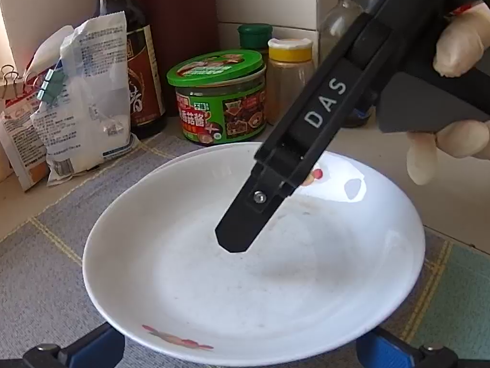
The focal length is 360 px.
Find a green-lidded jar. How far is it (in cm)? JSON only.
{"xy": [220, 88], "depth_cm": 32.3}
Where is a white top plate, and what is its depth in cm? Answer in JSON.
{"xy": [335, 261], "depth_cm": 17.3}
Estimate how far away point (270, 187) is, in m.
0.14
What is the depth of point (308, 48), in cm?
34.3
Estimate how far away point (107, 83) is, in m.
0.32
